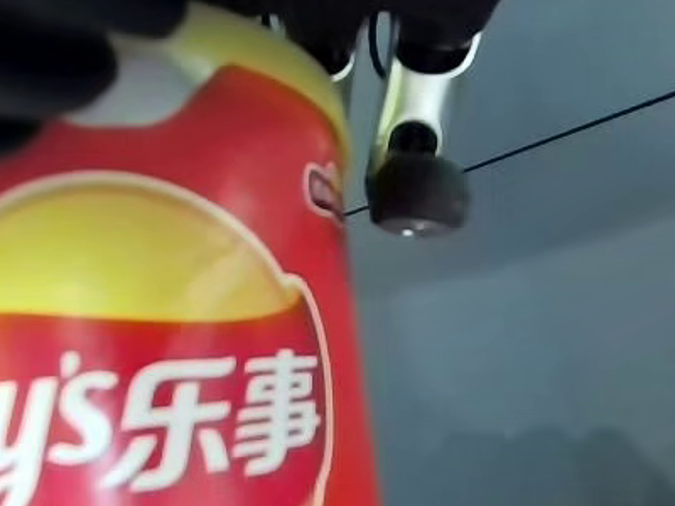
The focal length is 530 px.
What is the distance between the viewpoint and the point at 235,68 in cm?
6.5

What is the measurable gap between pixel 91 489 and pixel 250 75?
51 mm

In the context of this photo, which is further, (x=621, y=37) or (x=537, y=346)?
(x=537, y=346)

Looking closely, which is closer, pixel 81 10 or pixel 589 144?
pixel 81 10

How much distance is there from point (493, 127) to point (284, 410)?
0.201 m

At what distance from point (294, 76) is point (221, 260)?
0.028 metres

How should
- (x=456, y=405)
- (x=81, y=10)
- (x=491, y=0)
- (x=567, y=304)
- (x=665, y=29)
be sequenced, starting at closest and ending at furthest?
(x=81, y=10)
(x=491, y=0)
(x=665, y=29)
(x=567, y=304)
(x=456, y=405)

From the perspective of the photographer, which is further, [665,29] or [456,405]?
[456,405]

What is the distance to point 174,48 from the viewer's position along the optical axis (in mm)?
61

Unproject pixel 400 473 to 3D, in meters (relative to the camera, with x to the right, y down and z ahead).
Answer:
(0.032, 0.114, 0.277)

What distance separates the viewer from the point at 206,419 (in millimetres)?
55

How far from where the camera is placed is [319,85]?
77 millimetres

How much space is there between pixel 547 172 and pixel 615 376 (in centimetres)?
8.7

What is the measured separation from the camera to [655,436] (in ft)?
0.754

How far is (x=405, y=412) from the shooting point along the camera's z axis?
0.270 m

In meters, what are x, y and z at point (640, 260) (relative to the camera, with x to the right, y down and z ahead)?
(0.114, 0.003, 0.223)

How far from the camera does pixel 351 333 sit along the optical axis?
0.075m

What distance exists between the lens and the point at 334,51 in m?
0.122

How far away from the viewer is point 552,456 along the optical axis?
0.246 metres

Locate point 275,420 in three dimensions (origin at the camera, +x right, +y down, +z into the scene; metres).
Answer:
(-0.007, 0.019, 0.060)

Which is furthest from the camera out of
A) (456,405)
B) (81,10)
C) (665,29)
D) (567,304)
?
(456,405)

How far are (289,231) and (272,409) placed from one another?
0.071ft
